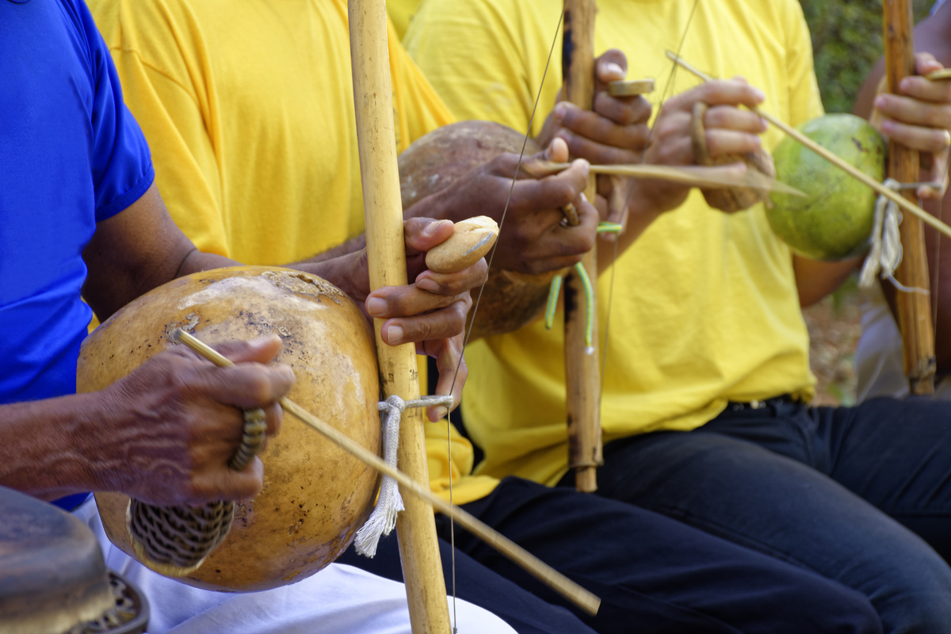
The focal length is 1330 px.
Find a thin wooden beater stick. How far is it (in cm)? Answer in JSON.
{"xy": [423, 494], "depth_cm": 95.9}
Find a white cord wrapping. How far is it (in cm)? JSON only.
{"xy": [388, 484], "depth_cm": 102.6}
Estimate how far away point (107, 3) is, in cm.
139.6
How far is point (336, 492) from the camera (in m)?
1.016
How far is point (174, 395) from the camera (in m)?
0.900
